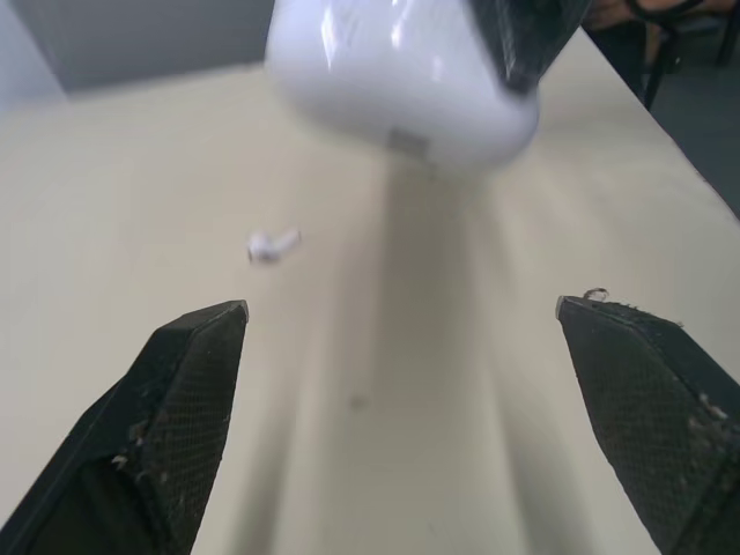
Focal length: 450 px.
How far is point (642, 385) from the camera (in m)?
0.07
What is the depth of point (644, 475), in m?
0.07
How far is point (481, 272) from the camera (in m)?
0.21
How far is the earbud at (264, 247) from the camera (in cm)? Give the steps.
Physical size ≈ 2.9 cm
Edges: (246, 249), (295, 246)
Size in the image = √((295 - 246)² + (249 - 246)²) = 49 px
Depth = focal length × physical size / size in the image = 450 × 2.9 / 49 = 26.6 cm
